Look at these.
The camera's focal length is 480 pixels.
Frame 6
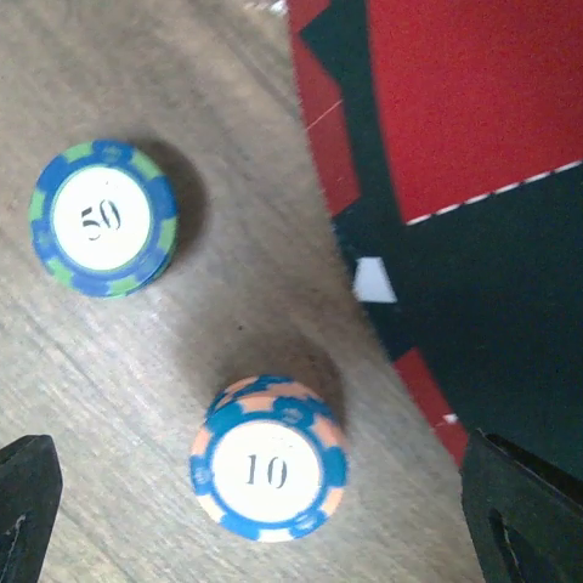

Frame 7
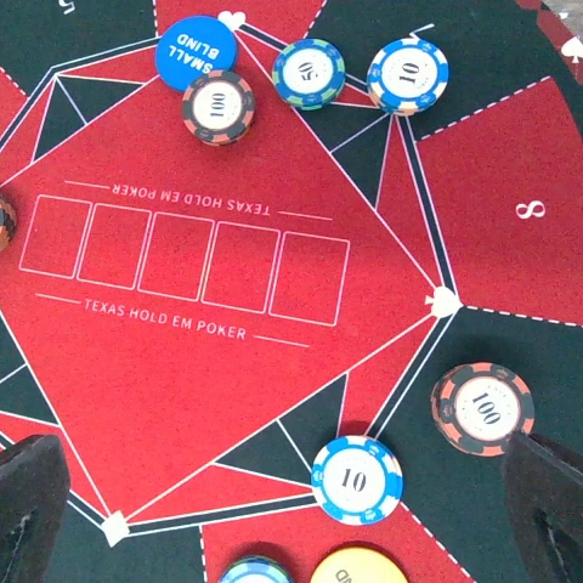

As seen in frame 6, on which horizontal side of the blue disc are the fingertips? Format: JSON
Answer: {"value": "right"}
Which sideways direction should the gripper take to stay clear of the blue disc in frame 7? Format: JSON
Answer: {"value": "right"}
